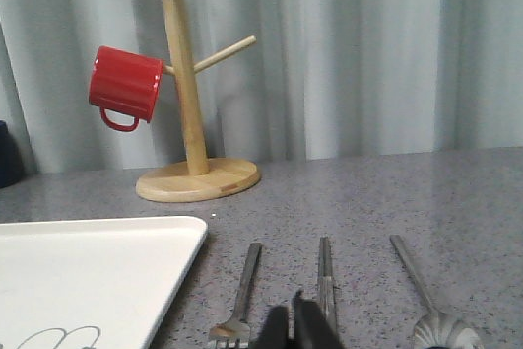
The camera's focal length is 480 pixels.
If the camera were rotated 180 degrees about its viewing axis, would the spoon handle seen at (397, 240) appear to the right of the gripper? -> no
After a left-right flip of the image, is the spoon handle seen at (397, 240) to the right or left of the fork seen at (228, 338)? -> left
